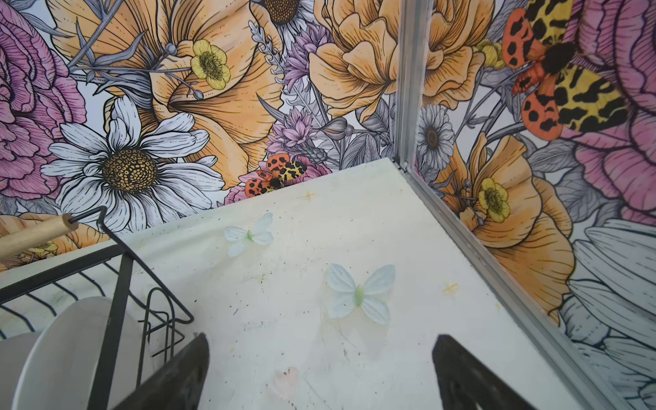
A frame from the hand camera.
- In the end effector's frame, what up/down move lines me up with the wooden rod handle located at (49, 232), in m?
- 0.028 m down.
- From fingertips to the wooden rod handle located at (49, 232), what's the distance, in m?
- 0.305 m.
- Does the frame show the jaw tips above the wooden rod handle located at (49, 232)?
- No.
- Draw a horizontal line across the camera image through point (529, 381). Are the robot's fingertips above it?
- Yes.
